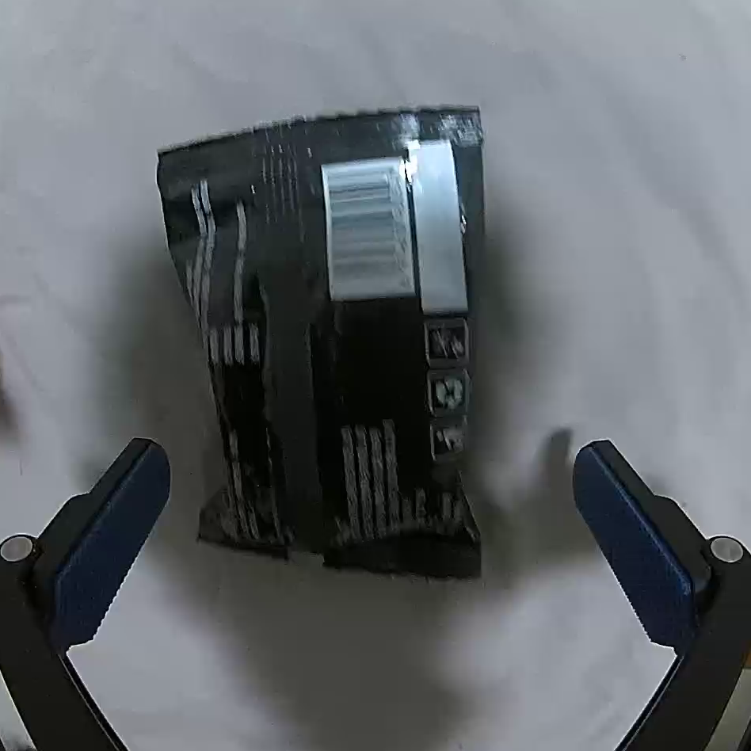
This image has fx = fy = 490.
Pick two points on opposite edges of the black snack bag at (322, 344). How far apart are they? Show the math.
Physical size: about 6.1 cm
Opposite edges: (205, 346), (472, 342)
Size in the image = sqrt((472 - 205)^2 + (346 - 342)^2) = 267 px
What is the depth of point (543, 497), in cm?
12.4
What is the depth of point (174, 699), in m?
0.169
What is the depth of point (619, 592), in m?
0.129
